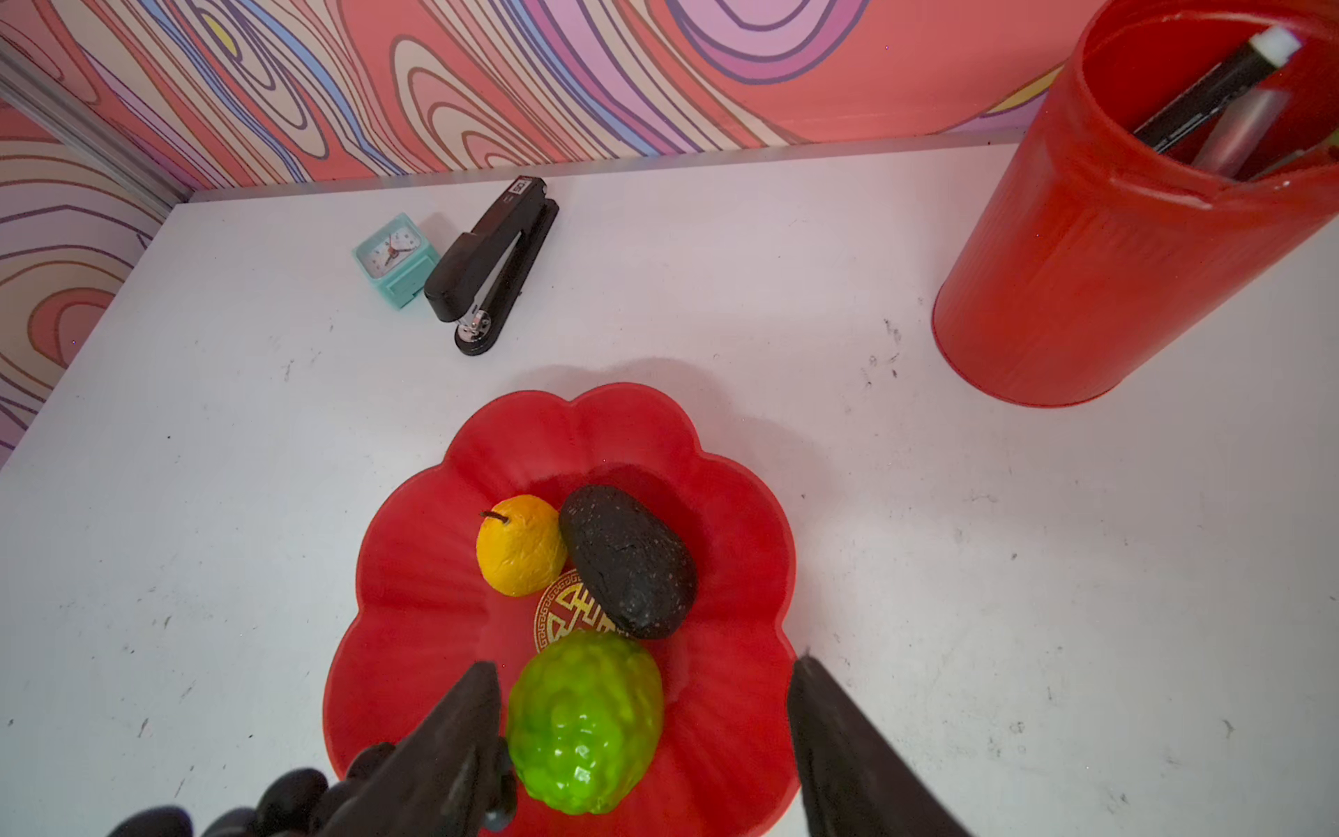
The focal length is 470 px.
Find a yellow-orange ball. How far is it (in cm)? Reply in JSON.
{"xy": [520, 545], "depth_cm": 25.4}
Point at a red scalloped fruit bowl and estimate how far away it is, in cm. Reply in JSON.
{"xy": [406, 637], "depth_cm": 27.6}
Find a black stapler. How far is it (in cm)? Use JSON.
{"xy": [492, 268], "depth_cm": 36.5}
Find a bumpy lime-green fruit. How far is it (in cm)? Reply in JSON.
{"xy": [586, 721], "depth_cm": 19.8}
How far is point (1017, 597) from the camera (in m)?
0.239
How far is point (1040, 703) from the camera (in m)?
0.221
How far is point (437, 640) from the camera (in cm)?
28.5
